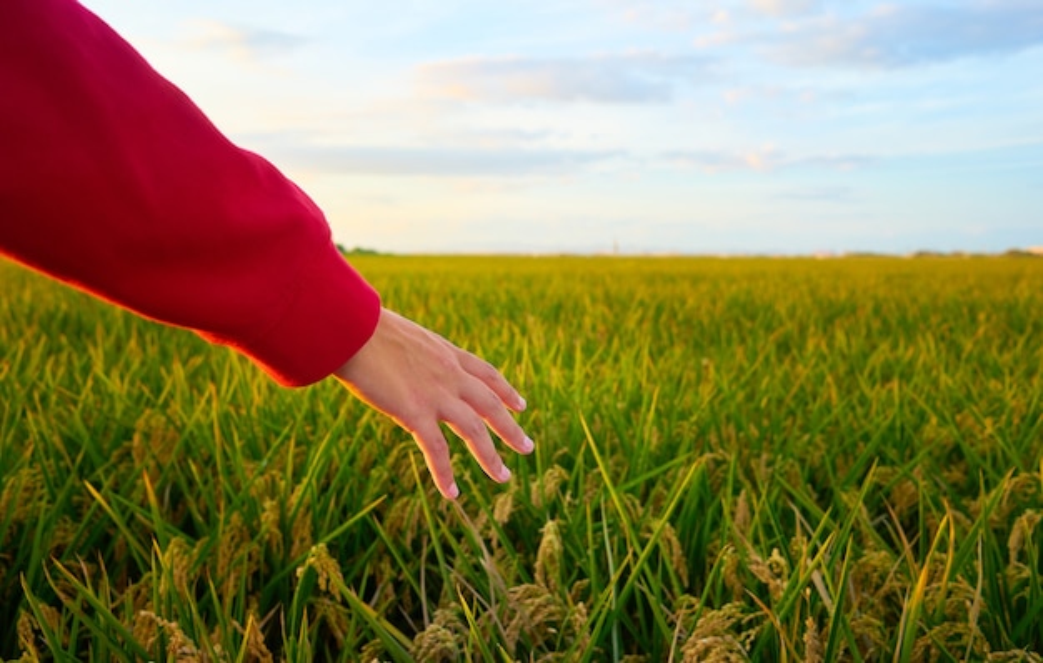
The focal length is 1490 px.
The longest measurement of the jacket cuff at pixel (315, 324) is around 0.105 m.
